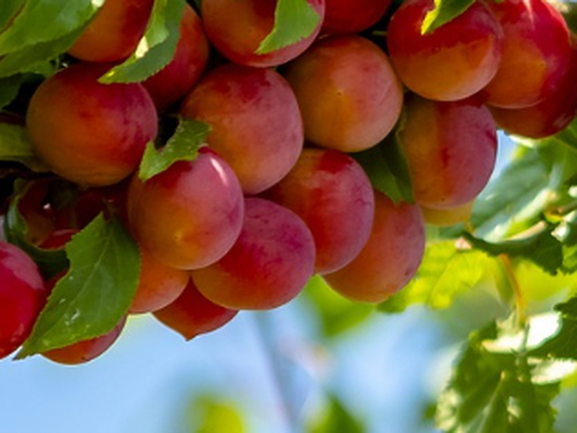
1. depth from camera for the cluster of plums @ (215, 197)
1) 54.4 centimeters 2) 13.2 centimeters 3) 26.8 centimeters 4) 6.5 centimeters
1)
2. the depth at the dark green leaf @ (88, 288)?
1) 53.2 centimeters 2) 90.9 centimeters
1)
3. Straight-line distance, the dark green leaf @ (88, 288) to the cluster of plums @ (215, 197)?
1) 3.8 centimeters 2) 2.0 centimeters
1)
